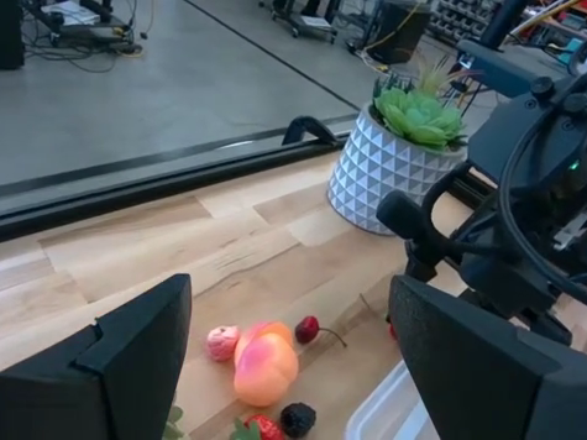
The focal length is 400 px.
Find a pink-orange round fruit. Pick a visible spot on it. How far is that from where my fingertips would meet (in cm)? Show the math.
Where the fingertips would meet: pixel (292, 291), depth ≈ 11.0 cm
Pink-orange round fruit: pixel (267, 363), depth ≈ 30.2 cm
Forward = object depth - fingertip depth = 30.2 - 11.0 = 19.2 cm
Right of the fingertips ≈ -0.1 cm
Down from the fingertips ≈ 8.8 cm
Total distance = √(forward² + right² + down²) = √(19.2² + (-0.1)² + 8.8²) = 21.1 cm
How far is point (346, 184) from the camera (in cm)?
53.4
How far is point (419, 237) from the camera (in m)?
0.336
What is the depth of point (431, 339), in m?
0.085
